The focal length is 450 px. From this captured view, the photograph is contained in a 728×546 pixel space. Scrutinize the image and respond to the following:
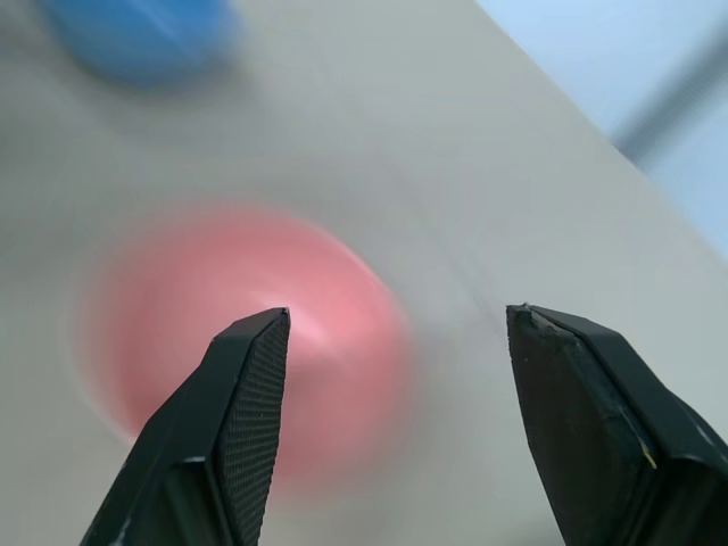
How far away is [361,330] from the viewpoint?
0.269 m

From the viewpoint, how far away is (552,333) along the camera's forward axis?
0.258 feet

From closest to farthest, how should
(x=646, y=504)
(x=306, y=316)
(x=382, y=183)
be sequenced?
(x=646, y=504)
(x=306, y=316)
(x=382, y=183)

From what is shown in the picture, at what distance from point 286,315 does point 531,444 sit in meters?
0.057

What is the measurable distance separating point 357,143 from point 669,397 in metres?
0.358

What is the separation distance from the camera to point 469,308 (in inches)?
12.47

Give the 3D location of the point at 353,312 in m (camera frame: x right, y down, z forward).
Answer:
(-0.003, 0.024, 0.275)

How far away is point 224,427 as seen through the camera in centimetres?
6.2

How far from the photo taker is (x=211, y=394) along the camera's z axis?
6.6 centimetres

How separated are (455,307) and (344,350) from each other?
0.314ft

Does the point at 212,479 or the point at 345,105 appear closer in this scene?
the point at 212,479

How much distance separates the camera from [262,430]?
77 millimetres

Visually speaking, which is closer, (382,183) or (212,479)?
(212,479)

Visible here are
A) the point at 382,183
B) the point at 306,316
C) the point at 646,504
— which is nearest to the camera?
the point at 646,504

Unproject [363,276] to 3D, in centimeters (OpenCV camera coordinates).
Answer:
(0.3, 0.3, 29.5)

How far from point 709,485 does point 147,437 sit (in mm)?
73

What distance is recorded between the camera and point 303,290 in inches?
10.68

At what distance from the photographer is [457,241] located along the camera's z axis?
361mm

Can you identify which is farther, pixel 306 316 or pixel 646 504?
pixel 306 316

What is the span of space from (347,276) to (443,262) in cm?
8.7

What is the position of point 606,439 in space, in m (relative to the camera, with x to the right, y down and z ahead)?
(0.035, 0.023, 0.062)

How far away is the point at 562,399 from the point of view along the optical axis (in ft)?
0.240

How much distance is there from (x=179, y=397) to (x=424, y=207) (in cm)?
32.5
